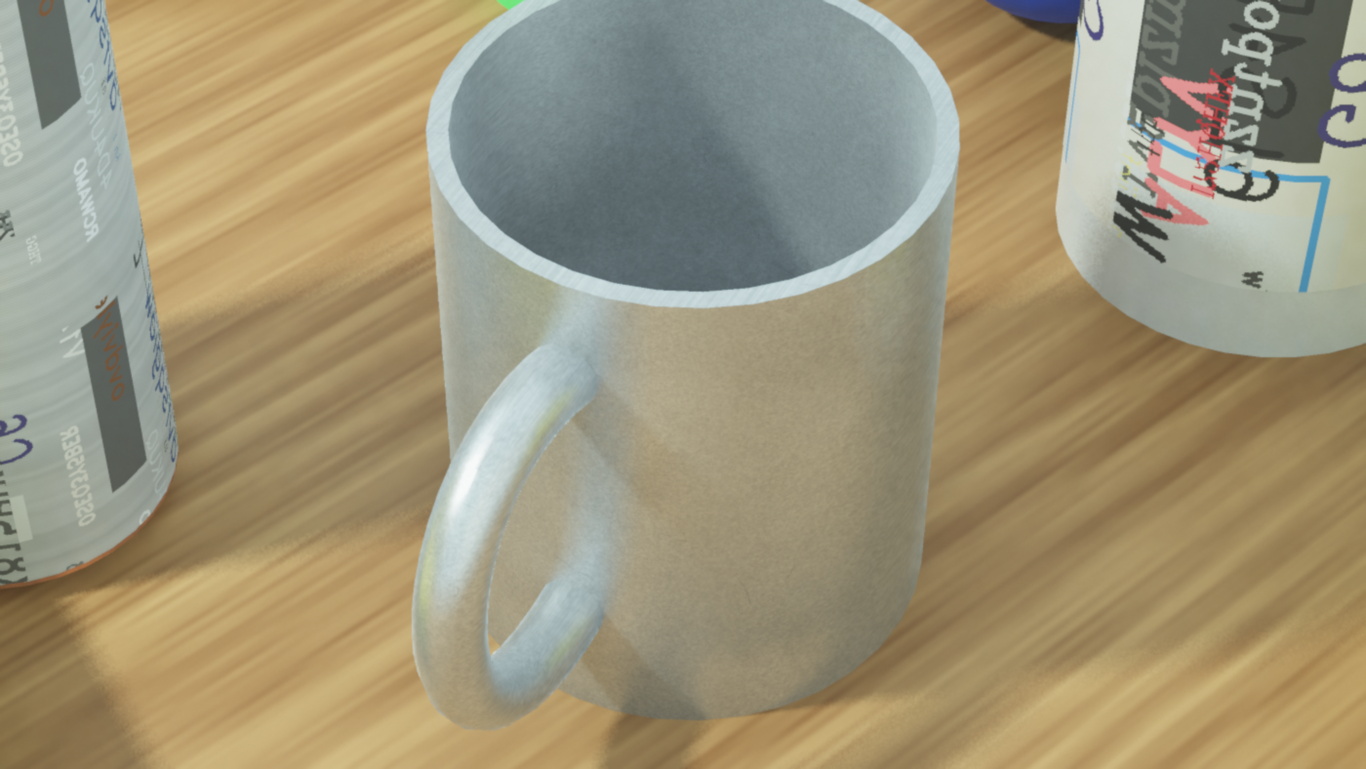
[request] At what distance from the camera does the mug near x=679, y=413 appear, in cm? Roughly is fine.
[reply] about 39 cm
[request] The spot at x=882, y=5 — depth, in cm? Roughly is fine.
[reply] about 56 cm
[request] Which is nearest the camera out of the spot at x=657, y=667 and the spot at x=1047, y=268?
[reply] the spot at x=657, y=667
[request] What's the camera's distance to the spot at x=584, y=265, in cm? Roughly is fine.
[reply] about 46 cm
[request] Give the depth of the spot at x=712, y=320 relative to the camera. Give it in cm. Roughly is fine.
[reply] about 38 cm
